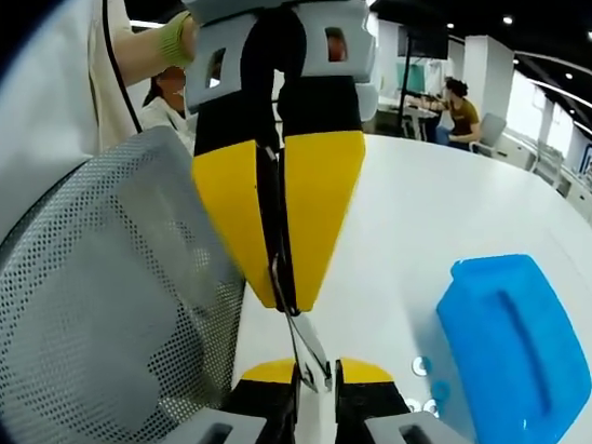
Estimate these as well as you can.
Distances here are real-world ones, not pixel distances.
A straight line from point (392, 102) to point (203, 231) would be 230.4 cm long.
As the crow flies, point (426, 279) to point (246, 177) is 20.5 cm.
Measured from the camera, point (203, 231) is 20.9 cm away.
The straight-line distance between point (138, 216) and point (260, 247) is 16.7 cm.
